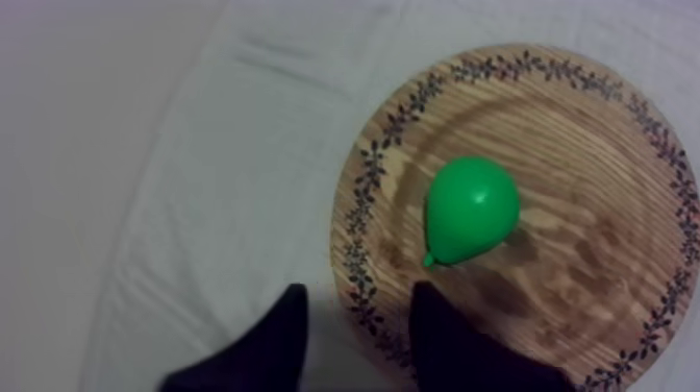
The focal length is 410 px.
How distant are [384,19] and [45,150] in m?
0.37

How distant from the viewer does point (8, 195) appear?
0.29 m

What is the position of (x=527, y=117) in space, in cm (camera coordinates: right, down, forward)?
(15.2, -7.0, 31.7)

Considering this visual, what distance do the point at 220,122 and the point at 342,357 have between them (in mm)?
280

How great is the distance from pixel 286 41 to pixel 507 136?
0.26 metres

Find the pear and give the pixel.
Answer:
(471, 209)

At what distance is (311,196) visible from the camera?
383mm

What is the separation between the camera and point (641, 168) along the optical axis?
276mm

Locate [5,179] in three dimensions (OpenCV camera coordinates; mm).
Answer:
(-335, -19, 285)

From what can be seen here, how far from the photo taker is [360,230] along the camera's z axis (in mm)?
347

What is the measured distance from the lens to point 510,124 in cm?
32.2

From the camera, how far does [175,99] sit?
41.6 centimetres

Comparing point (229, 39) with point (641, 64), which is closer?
point (641, 64)

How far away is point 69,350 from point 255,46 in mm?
433

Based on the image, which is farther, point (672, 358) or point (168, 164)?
point (168, 164)

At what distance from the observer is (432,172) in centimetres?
34.3

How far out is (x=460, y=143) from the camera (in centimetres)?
33.4
